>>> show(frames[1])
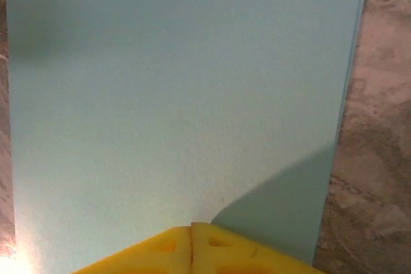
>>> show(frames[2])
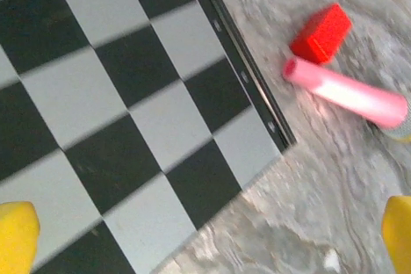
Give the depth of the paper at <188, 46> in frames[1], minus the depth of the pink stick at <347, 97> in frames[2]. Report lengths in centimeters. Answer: -23.0
